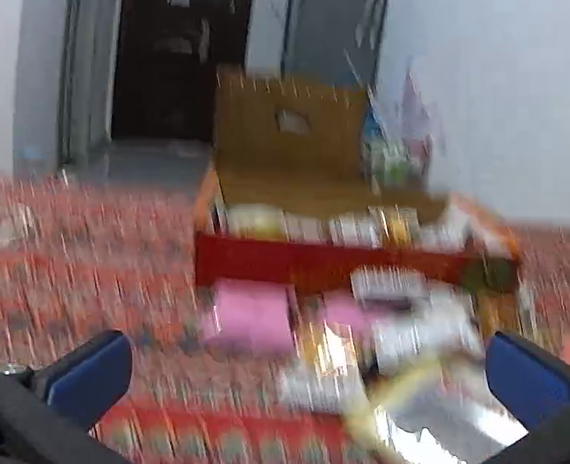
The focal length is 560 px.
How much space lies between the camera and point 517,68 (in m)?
1.50

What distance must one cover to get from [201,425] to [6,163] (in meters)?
2.73

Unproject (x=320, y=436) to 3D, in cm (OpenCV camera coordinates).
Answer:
(2.1, 12.8, 33.2)

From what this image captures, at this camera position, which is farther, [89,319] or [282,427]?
[89,319]

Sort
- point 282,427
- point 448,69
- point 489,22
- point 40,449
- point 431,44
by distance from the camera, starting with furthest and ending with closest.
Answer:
point 431,44
point 448,69
point 489,22
point 282,427
point 40,449

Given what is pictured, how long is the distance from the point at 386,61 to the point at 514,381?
2996mm

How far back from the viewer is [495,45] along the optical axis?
164.3 cm

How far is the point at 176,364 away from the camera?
0.39m

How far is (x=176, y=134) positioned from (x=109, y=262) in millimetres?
4386

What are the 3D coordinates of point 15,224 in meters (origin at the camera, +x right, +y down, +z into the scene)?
(-0.319, -0.006, 0.605)

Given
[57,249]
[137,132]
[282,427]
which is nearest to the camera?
[282,427]

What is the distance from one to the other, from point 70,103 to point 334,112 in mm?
2956

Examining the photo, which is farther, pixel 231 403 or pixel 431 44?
pixel 431 44

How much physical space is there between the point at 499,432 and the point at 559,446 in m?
0.27

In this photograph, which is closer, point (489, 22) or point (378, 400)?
point (378, 400)

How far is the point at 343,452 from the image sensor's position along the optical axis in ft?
1.05

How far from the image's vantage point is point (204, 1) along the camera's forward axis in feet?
14.59

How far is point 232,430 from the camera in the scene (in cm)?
32.8

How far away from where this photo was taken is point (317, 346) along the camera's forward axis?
387 millimetres

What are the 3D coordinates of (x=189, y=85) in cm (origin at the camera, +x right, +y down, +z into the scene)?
(-83.3, -125.8, 466.4)

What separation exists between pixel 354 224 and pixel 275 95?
749mm

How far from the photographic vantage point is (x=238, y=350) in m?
0.42

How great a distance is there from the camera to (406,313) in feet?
1.49
